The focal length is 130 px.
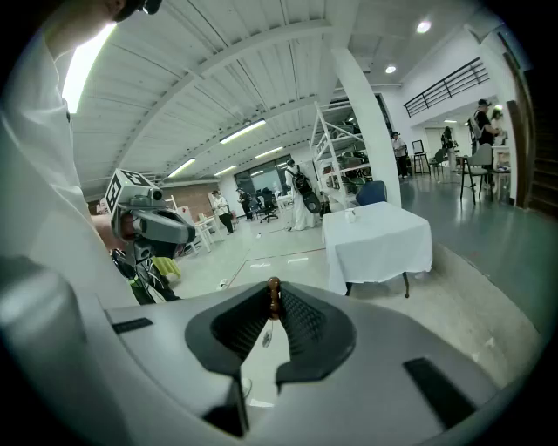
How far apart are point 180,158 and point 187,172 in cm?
143.2

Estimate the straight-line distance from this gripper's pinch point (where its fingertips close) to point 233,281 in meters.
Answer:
2.037

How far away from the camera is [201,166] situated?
16.184 feet

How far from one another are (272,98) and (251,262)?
344.9 cm

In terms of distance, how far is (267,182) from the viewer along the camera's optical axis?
5.073m

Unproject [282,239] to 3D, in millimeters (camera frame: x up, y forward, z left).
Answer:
(-388, 2843, -111)

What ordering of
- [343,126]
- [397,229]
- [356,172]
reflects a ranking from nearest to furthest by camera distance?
[397,229] → [343,126] → [356,172]

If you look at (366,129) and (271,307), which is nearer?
(271,307)

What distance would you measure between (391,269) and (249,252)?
245.6cm

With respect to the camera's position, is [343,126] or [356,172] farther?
[356,172]

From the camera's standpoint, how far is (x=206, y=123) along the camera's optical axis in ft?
7.908

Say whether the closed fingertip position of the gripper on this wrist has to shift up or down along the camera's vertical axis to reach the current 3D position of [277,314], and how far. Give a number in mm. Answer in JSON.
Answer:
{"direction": "down", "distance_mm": 24}

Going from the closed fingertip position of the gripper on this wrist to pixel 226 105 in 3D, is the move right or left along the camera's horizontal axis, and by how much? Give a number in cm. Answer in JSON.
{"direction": "left", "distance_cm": 104.3}

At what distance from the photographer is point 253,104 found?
2338 mm

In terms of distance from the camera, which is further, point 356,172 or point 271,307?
point 356,172

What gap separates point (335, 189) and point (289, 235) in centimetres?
150.9

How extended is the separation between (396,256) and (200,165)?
616.9 cm

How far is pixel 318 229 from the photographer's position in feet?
8.976

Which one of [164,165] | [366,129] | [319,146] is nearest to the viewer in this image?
[366,129]

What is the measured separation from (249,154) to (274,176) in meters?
1.354

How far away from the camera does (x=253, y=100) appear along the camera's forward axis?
2.186 meters

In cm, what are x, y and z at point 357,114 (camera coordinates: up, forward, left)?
(137.7, 127.0, -103.1)

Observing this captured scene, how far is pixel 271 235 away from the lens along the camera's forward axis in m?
3.290

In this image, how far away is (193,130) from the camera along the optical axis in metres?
2.454

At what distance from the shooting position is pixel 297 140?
4989mm

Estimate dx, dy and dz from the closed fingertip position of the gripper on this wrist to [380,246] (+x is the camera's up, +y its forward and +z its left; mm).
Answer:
(-97, 543, -604)

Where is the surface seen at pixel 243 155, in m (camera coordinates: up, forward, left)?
(2.662, 4.932, 1.376)
